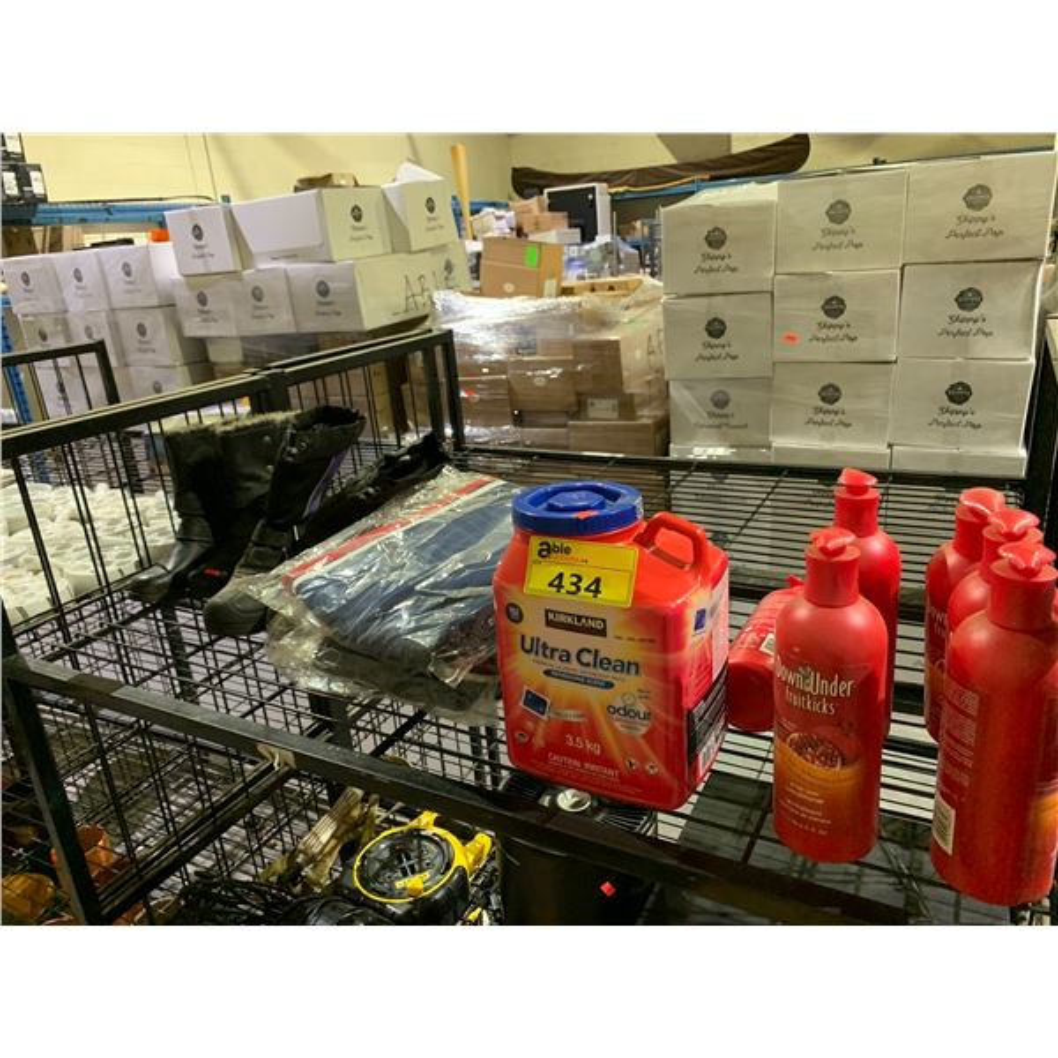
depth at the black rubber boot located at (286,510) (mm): 1371
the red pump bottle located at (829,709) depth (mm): 898
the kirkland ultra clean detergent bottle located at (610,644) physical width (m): 0.189
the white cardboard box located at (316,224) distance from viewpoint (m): 2.638
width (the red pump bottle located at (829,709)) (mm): 81
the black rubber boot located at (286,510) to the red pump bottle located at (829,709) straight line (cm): 71.5
